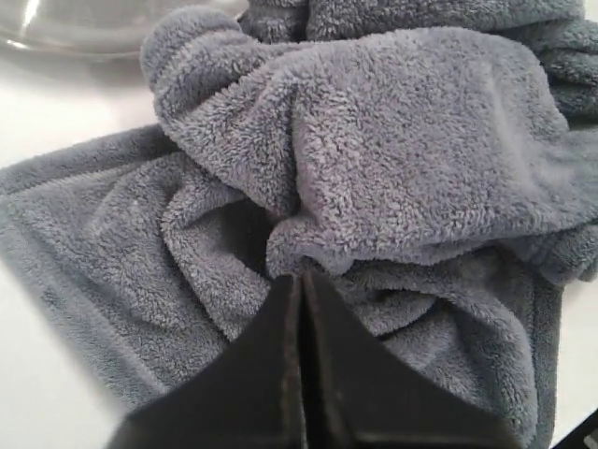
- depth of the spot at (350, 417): 5.5 cm
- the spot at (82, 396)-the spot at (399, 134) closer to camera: the spot at (399, 134)
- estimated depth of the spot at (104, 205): 24.2 cm
